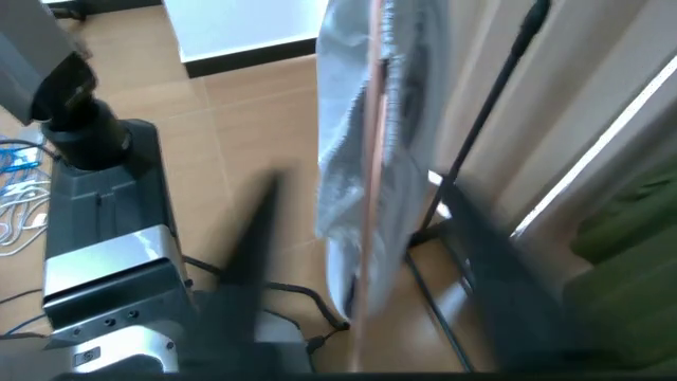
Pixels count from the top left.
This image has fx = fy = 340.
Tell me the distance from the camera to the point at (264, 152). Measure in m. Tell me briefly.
Roughly 1.43 m from the viewpoint.
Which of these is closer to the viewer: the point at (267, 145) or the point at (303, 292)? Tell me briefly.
Should be the point at (303, 292).
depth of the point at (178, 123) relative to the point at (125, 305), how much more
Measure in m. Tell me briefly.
That's about 1.13 m.
